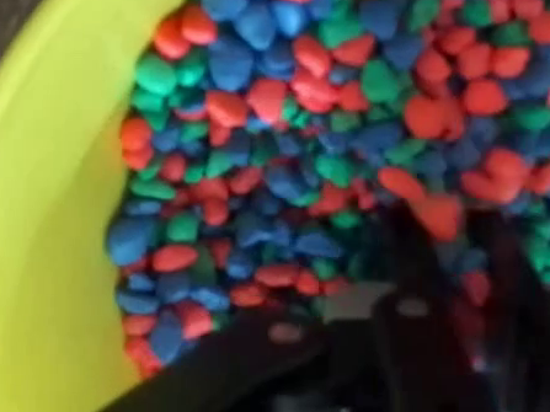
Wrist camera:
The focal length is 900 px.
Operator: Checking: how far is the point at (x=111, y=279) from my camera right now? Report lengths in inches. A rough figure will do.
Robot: 7
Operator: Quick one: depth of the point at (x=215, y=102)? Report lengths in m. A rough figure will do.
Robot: 0.15
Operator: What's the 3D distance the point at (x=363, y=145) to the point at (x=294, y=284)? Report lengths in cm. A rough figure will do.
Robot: 3
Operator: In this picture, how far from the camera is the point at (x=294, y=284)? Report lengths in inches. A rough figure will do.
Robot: 7
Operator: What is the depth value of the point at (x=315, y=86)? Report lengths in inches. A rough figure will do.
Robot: 6
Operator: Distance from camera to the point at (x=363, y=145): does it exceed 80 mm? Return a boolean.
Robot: True
